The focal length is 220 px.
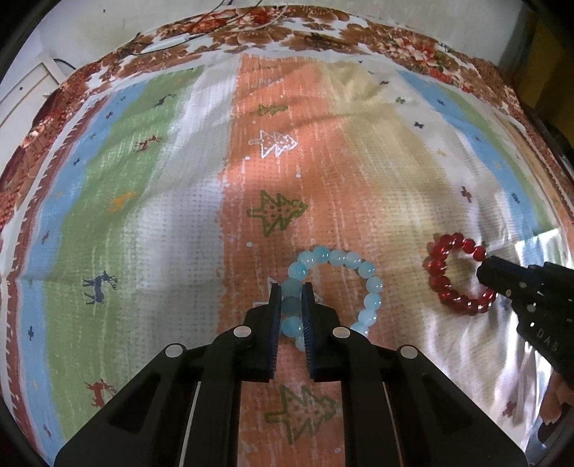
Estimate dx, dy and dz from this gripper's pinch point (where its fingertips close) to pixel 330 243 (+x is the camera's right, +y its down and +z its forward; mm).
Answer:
(27, -31, 14)

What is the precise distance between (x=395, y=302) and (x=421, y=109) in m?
0.285

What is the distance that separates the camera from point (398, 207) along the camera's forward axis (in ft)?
0.520

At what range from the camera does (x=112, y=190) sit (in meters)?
0.156

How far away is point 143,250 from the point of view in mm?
131

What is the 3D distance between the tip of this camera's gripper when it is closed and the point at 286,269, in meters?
0.016

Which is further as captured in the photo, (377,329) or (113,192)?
(113,192)

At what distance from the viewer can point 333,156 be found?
0.598ft

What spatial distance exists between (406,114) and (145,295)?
340 millimetres

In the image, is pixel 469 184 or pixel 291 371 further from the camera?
pixel 469 184

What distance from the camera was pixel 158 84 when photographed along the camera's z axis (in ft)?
0.849

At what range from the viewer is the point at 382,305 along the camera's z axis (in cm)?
12.7

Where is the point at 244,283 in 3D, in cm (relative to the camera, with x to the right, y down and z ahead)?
(-2.8, 2.8, 13.0)

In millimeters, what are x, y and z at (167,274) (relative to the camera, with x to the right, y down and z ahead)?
(-81, 25, 127)

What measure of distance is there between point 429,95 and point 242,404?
50.4 centimetres

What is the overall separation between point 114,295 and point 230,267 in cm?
9.1

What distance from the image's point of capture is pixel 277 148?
0.180 m

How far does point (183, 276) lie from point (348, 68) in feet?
1.295

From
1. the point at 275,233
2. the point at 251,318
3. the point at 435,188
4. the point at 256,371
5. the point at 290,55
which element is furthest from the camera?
the point at 290,55

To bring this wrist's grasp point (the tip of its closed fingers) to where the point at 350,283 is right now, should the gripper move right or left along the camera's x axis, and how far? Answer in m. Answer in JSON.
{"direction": "right", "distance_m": 0.038}

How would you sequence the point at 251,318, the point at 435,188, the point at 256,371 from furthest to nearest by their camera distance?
the point at 435,188 → the point at 251,318 → the point at 256,371

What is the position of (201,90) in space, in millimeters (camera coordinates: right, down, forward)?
(-118, -193, 227)

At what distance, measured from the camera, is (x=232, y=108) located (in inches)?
8.35

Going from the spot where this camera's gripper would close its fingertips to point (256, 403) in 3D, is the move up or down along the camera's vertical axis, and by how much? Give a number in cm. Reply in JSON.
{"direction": "down", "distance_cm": 5.7}

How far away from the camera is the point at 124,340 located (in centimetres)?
10.1

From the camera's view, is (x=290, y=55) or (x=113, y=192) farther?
(x=290, y=55)

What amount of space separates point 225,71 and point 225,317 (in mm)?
333
